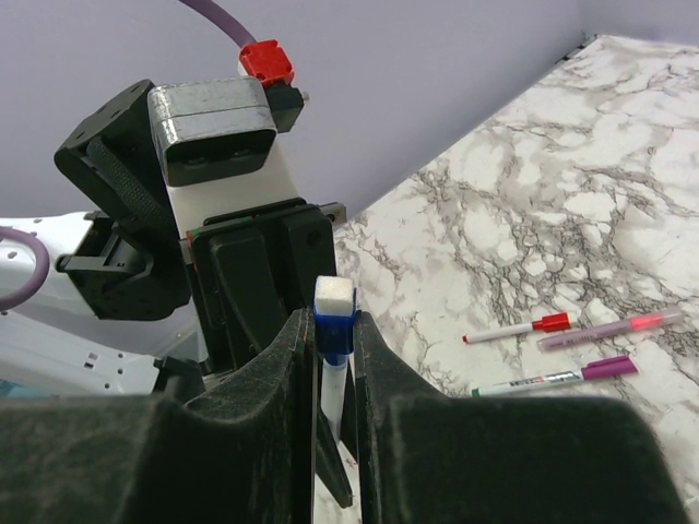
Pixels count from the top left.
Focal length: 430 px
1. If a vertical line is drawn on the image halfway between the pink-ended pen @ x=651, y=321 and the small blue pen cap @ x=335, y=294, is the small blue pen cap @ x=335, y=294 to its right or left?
left
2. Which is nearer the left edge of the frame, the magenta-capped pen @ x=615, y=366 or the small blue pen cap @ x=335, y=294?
the small blue pen cap
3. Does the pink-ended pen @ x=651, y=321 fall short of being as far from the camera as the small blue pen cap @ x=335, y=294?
no
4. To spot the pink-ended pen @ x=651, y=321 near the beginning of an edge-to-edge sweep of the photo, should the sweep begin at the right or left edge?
right
